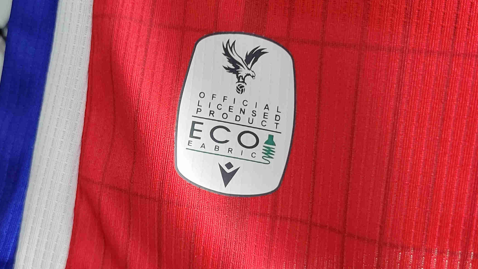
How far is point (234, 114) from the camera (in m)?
0.249
